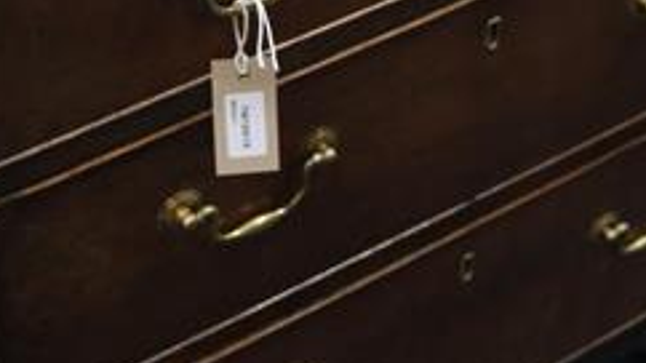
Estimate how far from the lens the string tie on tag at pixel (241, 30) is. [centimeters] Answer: 176.9
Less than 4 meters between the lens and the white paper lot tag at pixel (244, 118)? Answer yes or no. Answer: Yes
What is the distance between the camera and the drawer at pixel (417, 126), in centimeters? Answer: 193.7
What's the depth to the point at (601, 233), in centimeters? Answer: 215.0
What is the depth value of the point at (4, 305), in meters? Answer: 1.779
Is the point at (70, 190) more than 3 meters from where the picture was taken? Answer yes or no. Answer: No
